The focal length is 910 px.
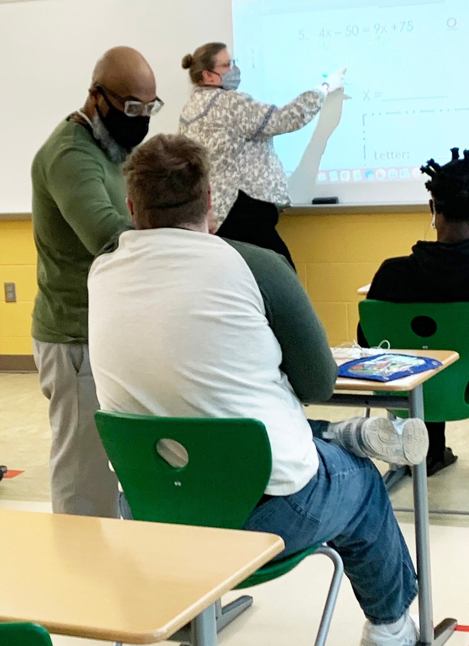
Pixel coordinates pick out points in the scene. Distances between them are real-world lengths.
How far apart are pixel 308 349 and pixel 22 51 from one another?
13.8ft

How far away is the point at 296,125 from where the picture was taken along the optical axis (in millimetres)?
4504

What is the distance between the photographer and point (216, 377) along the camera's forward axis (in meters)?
1.57

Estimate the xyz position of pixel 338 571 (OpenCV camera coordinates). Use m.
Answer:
(0.20, 0.47, 1.73)

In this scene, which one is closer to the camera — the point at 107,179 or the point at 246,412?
the point at 246,412

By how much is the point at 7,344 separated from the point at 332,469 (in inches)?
171

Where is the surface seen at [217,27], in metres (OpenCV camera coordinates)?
(-0.09, -1.61, 4.93)

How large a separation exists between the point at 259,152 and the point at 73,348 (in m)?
2.46

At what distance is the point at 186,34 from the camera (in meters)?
4.99

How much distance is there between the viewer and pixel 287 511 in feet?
5.44

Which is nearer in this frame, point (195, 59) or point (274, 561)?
point (274, 561)

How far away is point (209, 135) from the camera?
4402mm

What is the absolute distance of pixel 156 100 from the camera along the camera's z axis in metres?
2.34

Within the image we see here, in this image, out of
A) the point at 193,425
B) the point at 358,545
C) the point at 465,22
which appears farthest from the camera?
the point at 465,22

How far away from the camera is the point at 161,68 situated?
16.6 feet

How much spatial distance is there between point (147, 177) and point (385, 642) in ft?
3.68

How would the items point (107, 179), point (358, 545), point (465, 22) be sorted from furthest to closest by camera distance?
point (465, 22) > point (107, 179) > point (358, 545)

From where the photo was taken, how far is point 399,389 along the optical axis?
1.93m

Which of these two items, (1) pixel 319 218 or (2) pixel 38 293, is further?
(1) pixel 319 218

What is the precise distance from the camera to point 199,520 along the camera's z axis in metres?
1.64

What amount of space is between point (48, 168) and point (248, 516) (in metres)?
1.06

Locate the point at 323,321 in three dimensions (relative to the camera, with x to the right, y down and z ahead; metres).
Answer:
(0.49, -0.01, 5.00)

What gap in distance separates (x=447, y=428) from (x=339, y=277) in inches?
46.7
